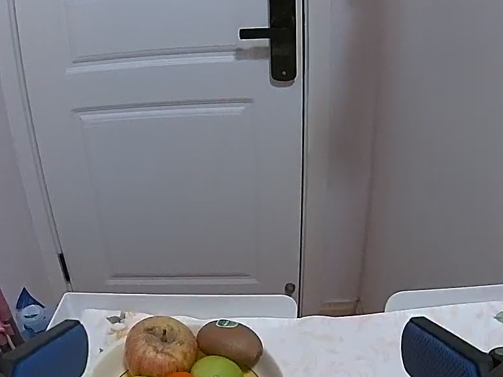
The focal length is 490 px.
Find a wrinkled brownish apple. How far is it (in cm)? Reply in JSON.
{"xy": [161, 347], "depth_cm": 43.3}
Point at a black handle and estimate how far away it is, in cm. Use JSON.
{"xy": [280, 29], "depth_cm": 114.0}
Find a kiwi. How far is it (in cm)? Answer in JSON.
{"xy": [229, 341], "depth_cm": 44.8}
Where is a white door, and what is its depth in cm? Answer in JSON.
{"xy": [177, 55], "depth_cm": 118.9}
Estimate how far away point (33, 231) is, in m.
1.41
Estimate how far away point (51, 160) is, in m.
1.33
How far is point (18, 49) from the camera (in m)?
1.17
